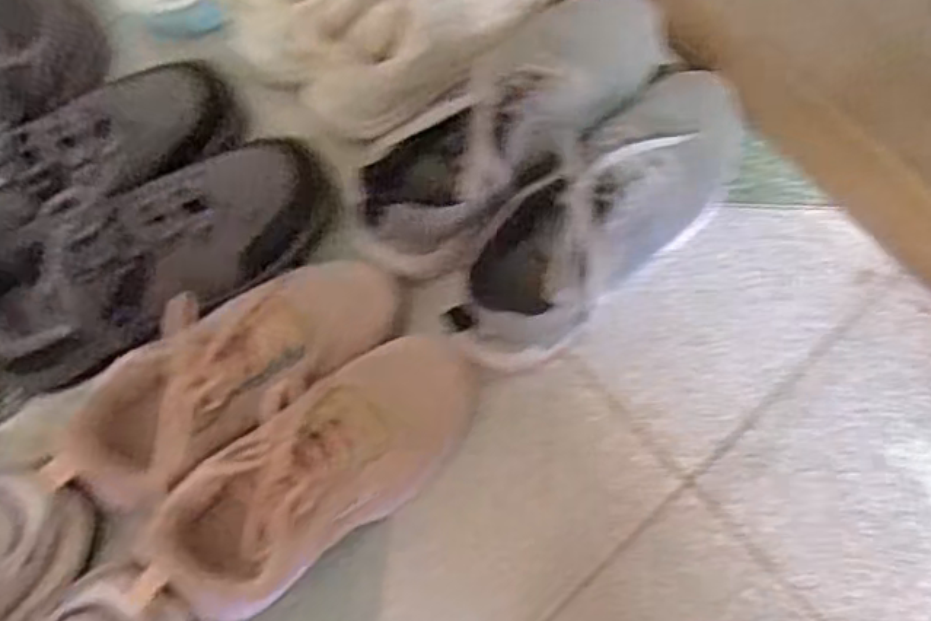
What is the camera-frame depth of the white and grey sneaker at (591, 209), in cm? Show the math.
Edges: (461, 338), (736, 98)
Physical size parallel to the image plane ~ 26.8 cm
Size in the image = sqrt((736 - 461)**2 + (338 - 98)**2) = 365 px
Focal length ~ 860 px
Distance = focal length * physical size / size in the image = 860 * 26.8 / 365 = 63.1 cm
